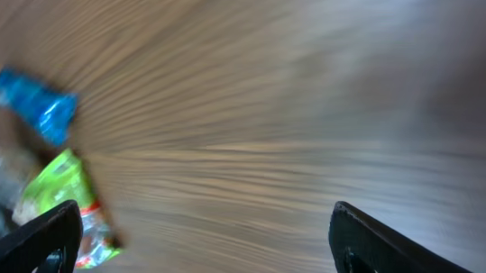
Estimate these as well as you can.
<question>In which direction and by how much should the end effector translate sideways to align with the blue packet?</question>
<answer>19.4 centimeters to the left.</answer>
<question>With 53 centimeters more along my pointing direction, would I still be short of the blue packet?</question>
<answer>No.</answer>
